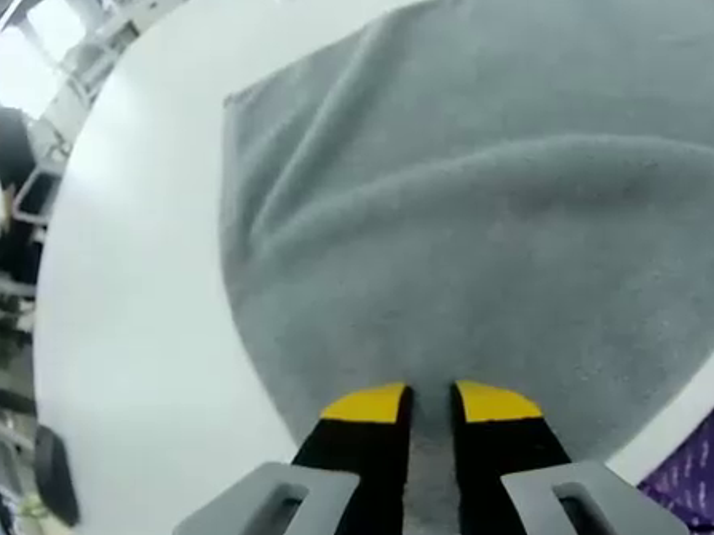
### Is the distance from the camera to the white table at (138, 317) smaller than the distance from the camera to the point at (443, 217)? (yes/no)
no

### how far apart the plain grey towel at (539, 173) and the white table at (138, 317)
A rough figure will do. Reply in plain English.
The direct distance between the plain grey towel at (539, 173) and the white table at (138, 317) works out to 275 mm.

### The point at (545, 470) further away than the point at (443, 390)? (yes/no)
no

